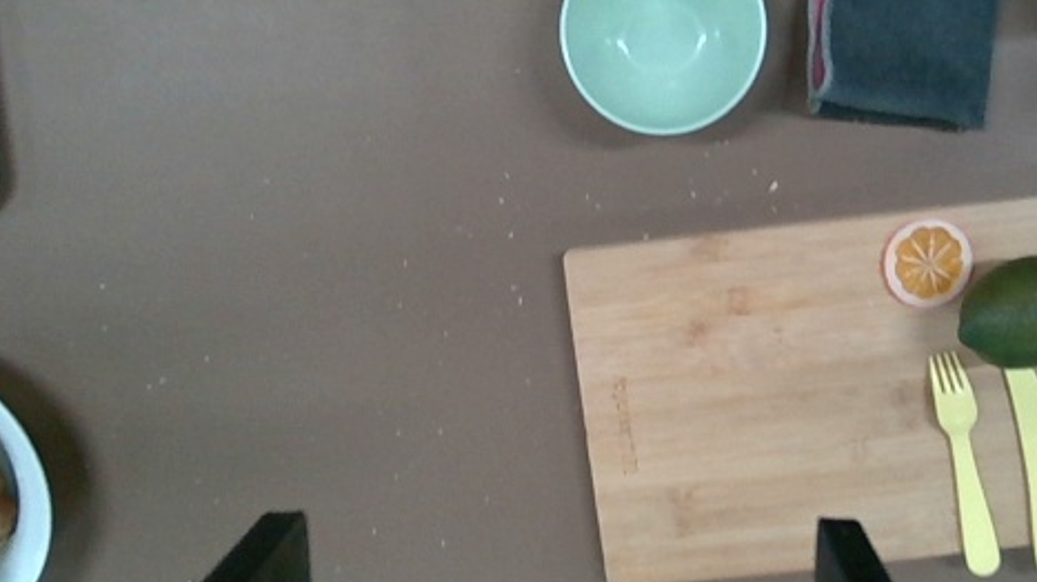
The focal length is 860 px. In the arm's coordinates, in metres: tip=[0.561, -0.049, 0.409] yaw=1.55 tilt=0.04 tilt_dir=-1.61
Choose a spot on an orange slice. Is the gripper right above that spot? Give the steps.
Orange slice: pixel (929, 254)
Where the gripper would land: (626, 247)
Error right in the image ≈ 0.194 m
Error up in the image ≈ -0.005 m
Image right, in the arm's axes = (cos(yaw), sin(yaw)) = (cos(1.55), sin(1.55)) = (0.021, 1.000)
Image up, in the arm's axes = (-sin(yaw), cos(yaw)) = (-1.000, 0.021)
Move = error right × image right + error up × image up = 0.194 × (0.021, 1.000) + (-0.005) × (-1.000, 0.021) = (0.009, 0.194) m
New position = tip + move = (0.561, -0.049) + (0.009, 0.194) = (0.570, 0.145) m
Length of the move = √(0.009² + 0.194²) = 0.194 m
Lined up (within 0.02 m)? 0.194 ≥ 0.02, so no
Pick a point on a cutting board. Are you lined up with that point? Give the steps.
Cutting board: pixel (751, 365)
Where the gripper would land: (626, 247)
Error right in the image ≈ 0.082 m
Error up in the image ≈ -0.079 m
Image right, in the arm's axes = (cos(yaw), sin(yaw)) = (cos(1.55), sin(1.55)) = (0.021, 1.000)
Image up, in the arm's axes = (-sin(yaw), cos(yaw)) = (-1.000, 0.021)
Move = error right × image right + error up × image up = 0.082 × (0.021, 1.000) + (-0.079) × (-1.000, 0.021) = (0.081, 0.080) m
New position = tip + move = (0.561, -0.049) + (0.081, 0.080) = (0.642, 0.031) m
Length of the move = √(0.081² + 0.080²) = 0.114 m
Lined up (within 0.02 m)? 0.114 ≥ 0.02, so no
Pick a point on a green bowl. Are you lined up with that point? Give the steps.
Green bowl: pixel (662, 5)
Where the gripper would land: (626, 247)
Error right in the image ≈ 0.025 m
Error up in the image ≈ 0.153 m
Image right, in the arm's axes = (cos(yaw), sin(yaw)) = (cos(1.55), sin(1.55)) = (0.021, 1.000)
Image up, in the arm's axes = (-sin(yaw), cos(yaw)) = (-1.000, 0.021)
Move = error right × image right + error up × image up = 0.025 × (0.021, 1.000) + 0.153 × (-1.000, 0.021) = (-0.152, 0.028) m
New position = tip + move = (0.561, -0.049) + (-0.152, 0.028) = (0.409, -0.021) m
Length of the move = √((-0.152)² + 0.028²) = 0.155 m
Lined up (within 0.02 m)? 0.155 ≥ 0.02, so no
